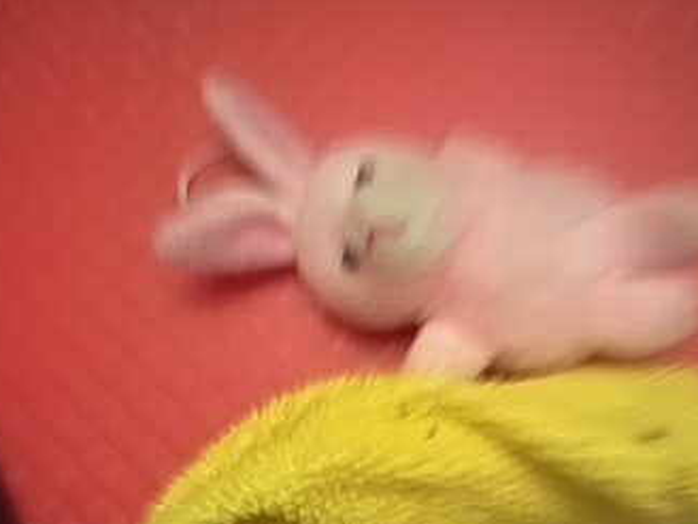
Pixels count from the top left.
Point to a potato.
Potato not found.
Find a pink plush bunny and give the pixel.
(462,252)
Find the crumpled bright yellow fabric cloth. Give the pixel, then the depth in cm.
(407,488), 11 centimeters
